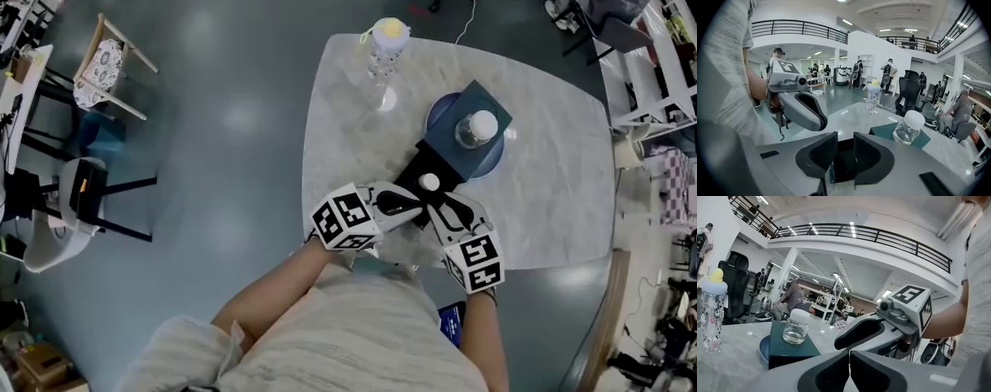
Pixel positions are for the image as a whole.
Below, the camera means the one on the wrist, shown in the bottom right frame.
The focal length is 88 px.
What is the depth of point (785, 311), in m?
1.776
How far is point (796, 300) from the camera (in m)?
1.773
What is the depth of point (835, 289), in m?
2.392
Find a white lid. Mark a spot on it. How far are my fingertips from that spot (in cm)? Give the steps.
Where the fingertips would meet: pixel (855, 348), depth ≈ 11.0 cm
White lid: pixel (800, 316), depth ≈ 25.7 cm
Forward = object depth - fingertip depth = 25.7 - 11.0 = 14.7 cm
Right of the fingertips ≈ -16.2 cm
Down from the fingertips ≈ -2.6 cm
Straight-line distance = √(forward² + right² + down²) = √(14.7² + (-16.2)² + (-2.6)²) = 22.0 cm
